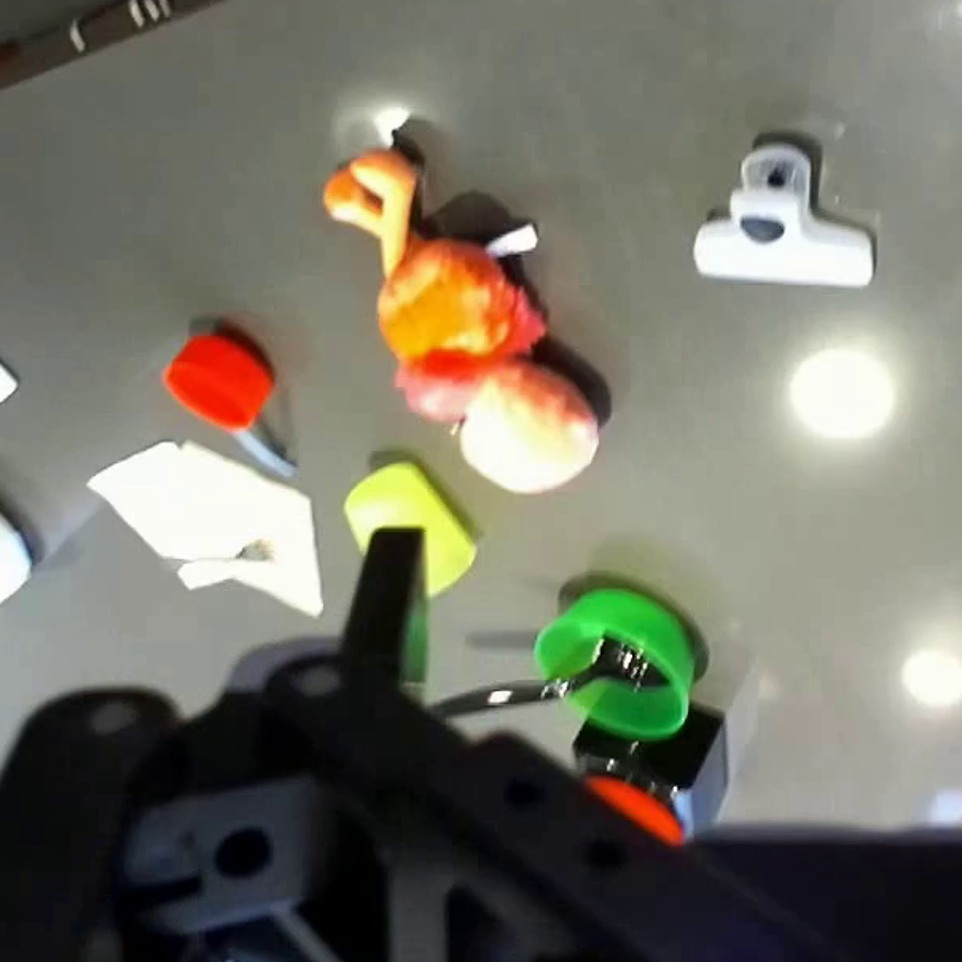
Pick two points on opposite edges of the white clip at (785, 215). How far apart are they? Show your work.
Real span ~ 6.8 cm
Edge pixels: (782, 283), (790, 146)
Apparent span = sqrt((790 - 782)**2 + (283 - 146)**2) = 137 px
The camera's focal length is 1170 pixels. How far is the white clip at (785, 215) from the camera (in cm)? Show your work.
Depth = focal length * real span / apparent span = 1170 * 6.8 / 137 = 58.1 cm
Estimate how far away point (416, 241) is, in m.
0.701
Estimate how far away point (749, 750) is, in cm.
87.9
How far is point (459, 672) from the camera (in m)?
1.020
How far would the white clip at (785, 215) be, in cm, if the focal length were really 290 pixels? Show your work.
Depth = focal length * real span / apparent span = 290 * 6.8 / 137 = 14.4 cm
